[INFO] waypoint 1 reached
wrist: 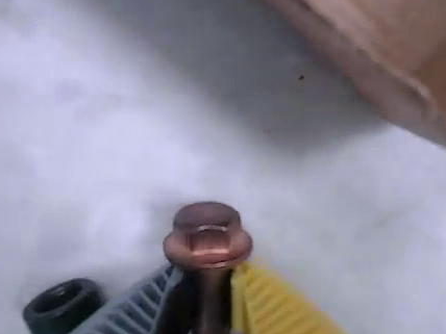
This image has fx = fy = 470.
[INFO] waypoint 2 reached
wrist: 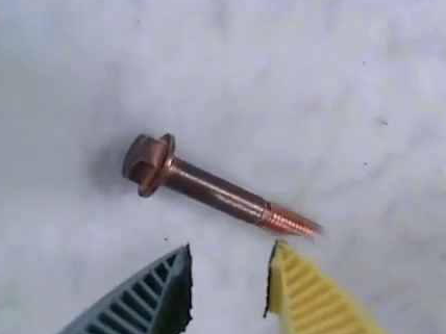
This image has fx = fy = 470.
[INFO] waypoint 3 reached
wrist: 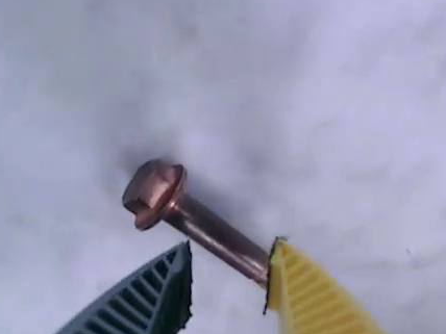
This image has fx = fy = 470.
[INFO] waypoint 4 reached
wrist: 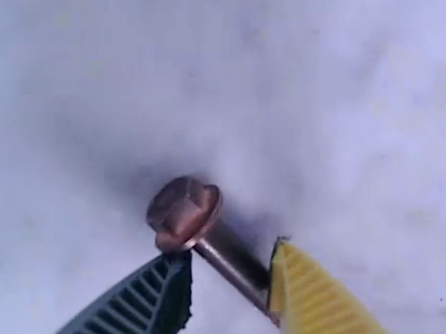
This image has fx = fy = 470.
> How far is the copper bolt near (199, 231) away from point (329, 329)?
~3.8 centimeters.
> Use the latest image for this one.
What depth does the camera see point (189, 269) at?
~11.7 centimeters.
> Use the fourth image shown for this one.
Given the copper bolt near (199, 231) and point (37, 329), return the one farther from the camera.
Point (37, 329).
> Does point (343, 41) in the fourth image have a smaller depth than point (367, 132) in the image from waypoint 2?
Yep.
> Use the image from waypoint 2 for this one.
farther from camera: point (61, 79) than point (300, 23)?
Nope.
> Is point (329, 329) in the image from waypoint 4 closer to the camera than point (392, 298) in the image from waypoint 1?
Yep.
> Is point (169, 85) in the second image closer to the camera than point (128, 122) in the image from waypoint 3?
Nope.
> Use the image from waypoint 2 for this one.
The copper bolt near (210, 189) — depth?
~15.2 centimeters.
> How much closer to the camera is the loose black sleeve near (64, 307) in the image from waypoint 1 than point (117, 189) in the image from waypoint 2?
4.1 centimeters.
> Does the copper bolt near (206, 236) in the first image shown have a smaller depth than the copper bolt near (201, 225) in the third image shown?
Yep.
